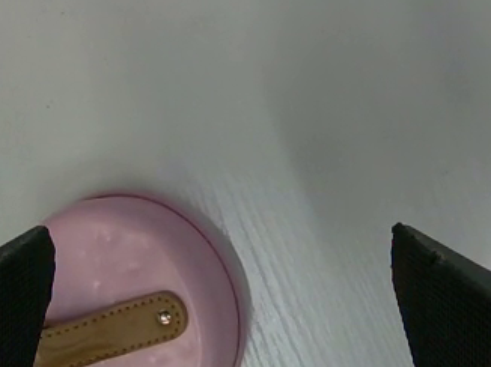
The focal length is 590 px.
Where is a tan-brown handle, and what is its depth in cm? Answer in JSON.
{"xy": [149, 321], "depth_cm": 22.8}
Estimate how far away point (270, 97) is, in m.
0.235
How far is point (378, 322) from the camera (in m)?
0.223
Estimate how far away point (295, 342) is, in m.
0.234
